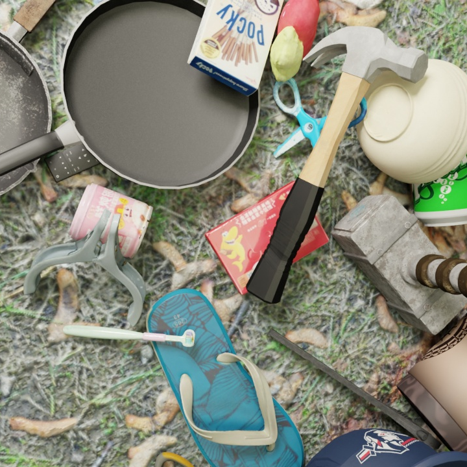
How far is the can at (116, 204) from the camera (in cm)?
67.4
